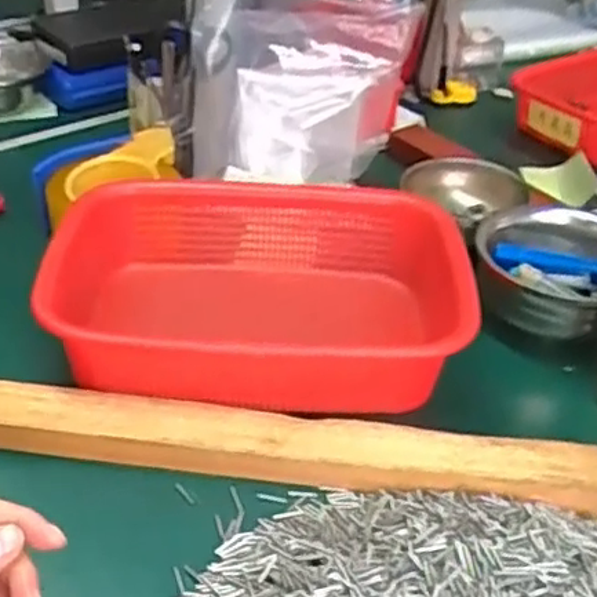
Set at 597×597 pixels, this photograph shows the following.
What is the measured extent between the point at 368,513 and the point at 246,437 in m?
0.087

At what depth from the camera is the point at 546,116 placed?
87.9 centimetres

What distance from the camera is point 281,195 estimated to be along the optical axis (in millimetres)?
657

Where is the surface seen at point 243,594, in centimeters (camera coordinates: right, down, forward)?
(-2.9, 15.8, 42.1)

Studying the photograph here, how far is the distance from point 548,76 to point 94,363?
26.56 inches

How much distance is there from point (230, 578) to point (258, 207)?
1.048 ft

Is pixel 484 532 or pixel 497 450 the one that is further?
pixel 497 450

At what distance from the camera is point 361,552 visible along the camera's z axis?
0.437 metres

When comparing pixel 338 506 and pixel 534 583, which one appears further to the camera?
pixel 338 506

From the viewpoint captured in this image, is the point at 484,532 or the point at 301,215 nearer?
the point at 484,532

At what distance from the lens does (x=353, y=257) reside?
0.666 m

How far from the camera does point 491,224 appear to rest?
65.7cm

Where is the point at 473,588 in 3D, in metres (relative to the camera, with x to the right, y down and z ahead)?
(0.089, 0.148, 0.409)

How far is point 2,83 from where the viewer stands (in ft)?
2.917

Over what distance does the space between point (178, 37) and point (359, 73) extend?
0.510 feet

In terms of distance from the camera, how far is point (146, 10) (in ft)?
3.357

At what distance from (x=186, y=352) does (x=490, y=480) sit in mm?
197

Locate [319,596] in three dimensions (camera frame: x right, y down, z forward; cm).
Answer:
(1.1, 15.4, 41.0)

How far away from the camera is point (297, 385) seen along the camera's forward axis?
519 millimetres

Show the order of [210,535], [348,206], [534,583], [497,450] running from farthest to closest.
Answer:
1. [348,206]
2. [497,450]
3. [210,535]
4. [534,583]

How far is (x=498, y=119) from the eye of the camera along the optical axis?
1.013 metres

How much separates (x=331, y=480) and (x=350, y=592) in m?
0.089

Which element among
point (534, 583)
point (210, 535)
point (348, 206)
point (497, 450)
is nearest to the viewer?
point (534, 583)
